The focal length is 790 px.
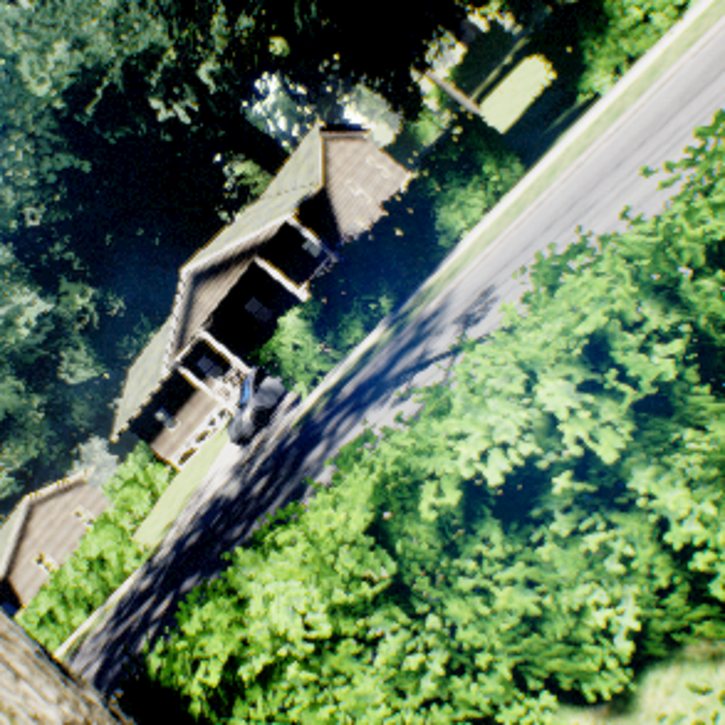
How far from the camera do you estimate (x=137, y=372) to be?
163ft

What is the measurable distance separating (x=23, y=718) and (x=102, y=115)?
49.5 meters

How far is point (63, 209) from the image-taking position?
52341 millimetres

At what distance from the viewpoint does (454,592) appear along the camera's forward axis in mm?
5204

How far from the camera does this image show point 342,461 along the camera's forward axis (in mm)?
5915

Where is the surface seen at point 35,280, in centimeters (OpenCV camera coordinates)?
(-2531, -634, 5744)

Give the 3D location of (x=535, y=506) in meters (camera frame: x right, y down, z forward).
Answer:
(0.90, 0.77, 4.62)

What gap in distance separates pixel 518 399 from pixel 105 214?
189ft

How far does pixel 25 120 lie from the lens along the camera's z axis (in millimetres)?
51407

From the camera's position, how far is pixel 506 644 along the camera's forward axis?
4892 mm

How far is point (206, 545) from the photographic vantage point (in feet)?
70.6

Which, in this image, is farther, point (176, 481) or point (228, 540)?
point (176, 481)

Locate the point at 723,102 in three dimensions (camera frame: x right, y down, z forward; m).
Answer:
(4.97, -3.72, 12.00)

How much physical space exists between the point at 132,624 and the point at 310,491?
9.97 metres

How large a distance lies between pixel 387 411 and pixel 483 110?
123ft

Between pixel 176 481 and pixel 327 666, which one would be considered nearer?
pixel 327 666

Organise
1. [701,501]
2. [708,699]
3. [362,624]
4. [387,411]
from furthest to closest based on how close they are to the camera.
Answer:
[387,411] > [362,624] > [708,699] > [701,501]

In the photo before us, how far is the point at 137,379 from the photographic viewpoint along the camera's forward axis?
159ft

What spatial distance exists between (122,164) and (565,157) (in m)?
42.3

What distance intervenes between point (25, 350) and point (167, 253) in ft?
76.7

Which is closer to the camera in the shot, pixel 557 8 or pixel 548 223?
pixel 548 223

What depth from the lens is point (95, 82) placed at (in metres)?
46.1

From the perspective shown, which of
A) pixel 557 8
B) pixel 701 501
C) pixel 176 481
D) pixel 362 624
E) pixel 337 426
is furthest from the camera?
pixel 176 481
